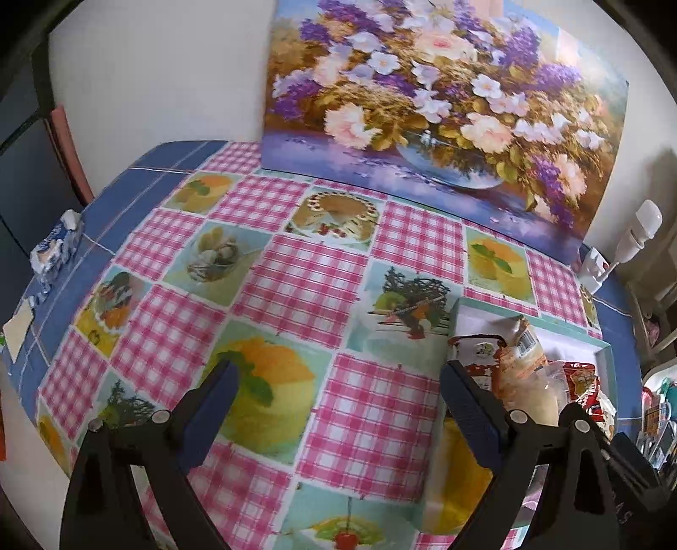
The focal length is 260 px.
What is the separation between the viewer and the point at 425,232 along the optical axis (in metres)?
0.347

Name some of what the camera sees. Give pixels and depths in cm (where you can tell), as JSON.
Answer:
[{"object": "small blue-white pack", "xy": [53, 250]}, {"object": "flower painting", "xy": [444, 97], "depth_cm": 26.8}, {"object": "tray", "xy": [603, 345]}]

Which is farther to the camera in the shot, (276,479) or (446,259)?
(446,259)

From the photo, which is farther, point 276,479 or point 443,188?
point 443,188

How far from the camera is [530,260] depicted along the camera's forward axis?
33.5 centimetres

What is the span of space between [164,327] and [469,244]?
41.7cm

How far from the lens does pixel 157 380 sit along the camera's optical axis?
21.4 cm

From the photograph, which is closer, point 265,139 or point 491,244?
point 491,244

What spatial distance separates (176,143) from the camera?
533 mm

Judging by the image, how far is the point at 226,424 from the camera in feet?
0.655

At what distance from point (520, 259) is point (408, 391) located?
285mm

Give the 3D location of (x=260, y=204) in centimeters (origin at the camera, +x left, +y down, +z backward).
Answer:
(11.8, -13.1, -36.7)

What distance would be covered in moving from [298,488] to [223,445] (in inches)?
3.05

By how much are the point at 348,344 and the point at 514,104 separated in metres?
0.399

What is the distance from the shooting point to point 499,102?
24.0cm

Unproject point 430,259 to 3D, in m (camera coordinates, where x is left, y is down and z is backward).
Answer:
(-0.119, -0.039, -0.318)

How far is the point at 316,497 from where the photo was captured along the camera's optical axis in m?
0.168

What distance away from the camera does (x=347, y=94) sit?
12.06 inches
